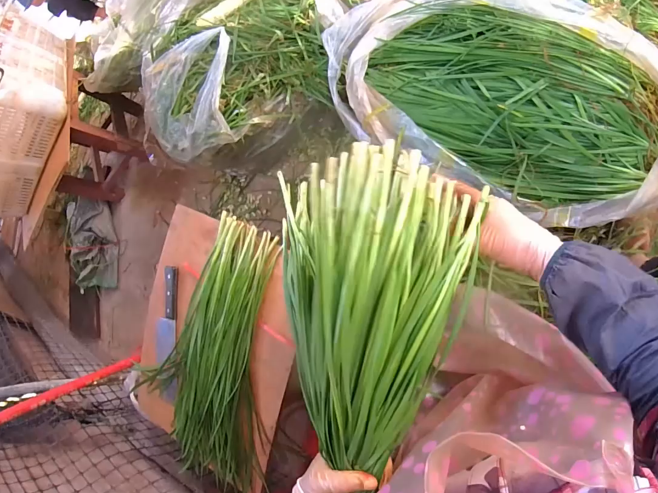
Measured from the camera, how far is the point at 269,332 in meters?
0.577

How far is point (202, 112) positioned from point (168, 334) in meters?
0.418

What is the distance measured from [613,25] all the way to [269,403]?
33.35 inches

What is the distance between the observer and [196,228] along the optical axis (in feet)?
2.241

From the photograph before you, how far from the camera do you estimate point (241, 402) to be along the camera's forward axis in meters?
0.581

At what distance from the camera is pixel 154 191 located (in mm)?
1176

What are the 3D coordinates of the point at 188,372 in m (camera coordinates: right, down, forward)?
(-0.261, 0.211, 0.606)

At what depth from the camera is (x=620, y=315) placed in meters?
0.236

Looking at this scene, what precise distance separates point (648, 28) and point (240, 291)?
0.909m

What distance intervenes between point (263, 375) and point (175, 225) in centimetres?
34.1

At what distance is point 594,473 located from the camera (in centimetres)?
14.2

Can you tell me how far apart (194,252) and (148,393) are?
34.2 centimetres

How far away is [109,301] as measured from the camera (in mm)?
1268

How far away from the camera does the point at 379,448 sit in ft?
0.970

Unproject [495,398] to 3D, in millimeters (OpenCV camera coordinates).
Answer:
(166, 158, 333)

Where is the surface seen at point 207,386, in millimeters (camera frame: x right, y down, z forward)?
(-220, 228, 588)

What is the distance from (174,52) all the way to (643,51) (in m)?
0.852

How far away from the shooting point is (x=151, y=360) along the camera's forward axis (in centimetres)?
71.4
